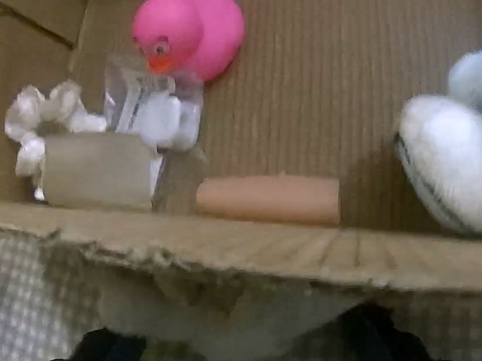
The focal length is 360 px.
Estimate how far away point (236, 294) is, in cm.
8.7
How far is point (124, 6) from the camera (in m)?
0.17
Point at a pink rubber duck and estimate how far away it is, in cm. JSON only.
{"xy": [195, 31], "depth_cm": 12.4}
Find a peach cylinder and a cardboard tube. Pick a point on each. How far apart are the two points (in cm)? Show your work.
Peach cylinder: at (268, 199), depth ≈ 12.2 cm
Cardboard tube: at (100, 175), depth ≈ 12.6 cm
Offset in the image plane ≈ 6.2 cm
Depth offset = 12.6 − 12.2 = 0.4 cm
Total distance = √(offset in the image plane² + depth offset²) = √(6.2² + 0.4²) = 6.2 cm
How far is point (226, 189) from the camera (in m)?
0.13
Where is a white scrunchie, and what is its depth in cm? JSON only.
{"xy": [42, 116], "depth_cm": 14.1}
